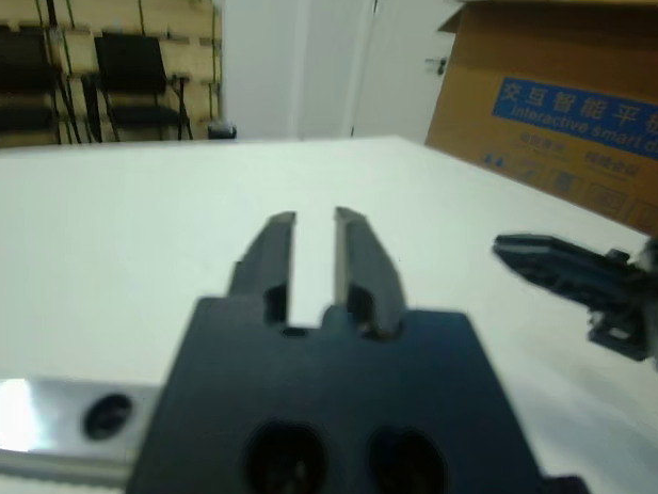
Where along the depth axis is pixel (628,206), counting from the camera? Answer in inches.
59.2 in
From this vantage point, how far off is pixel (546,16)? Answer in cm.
157.3 cm
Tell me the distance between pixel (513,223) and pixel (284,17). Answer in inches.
108.7 in
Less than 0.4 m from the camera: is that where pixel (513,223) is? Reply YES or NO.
NO
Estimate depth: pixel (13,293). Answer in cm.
22.7 cm
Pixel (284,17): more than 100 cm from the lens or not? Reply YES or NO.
YES
